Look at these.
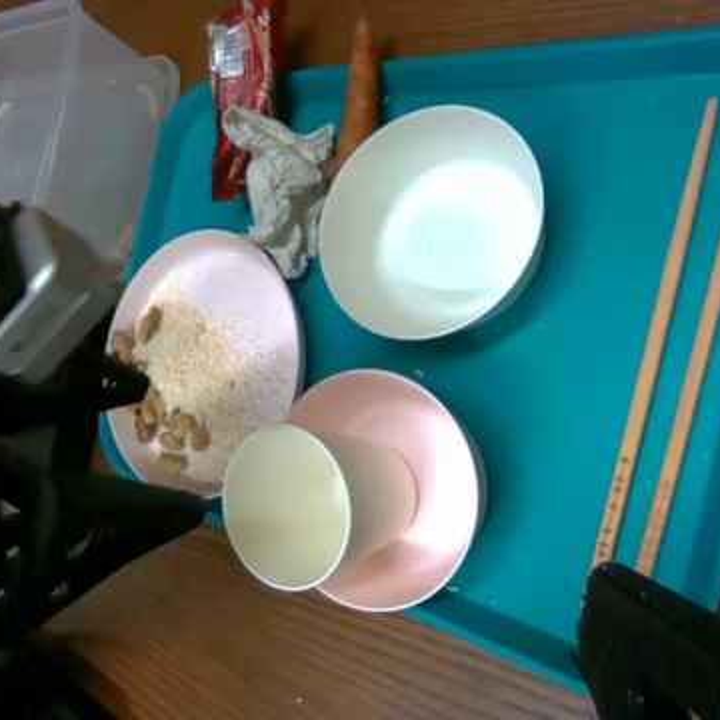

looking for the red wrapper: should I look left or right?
Left.
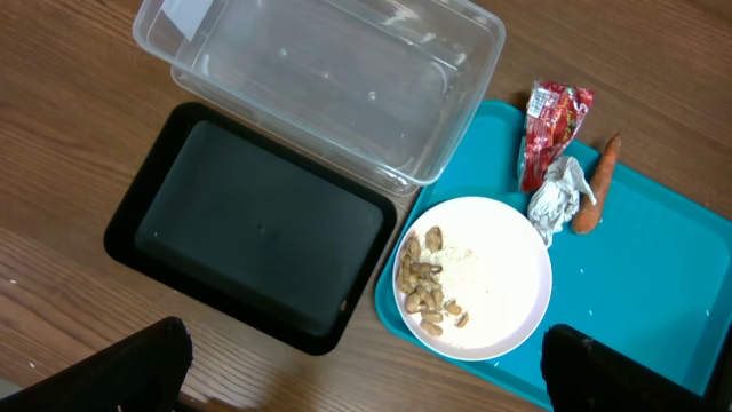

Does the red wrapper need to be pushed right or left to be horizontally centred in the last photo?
Left.
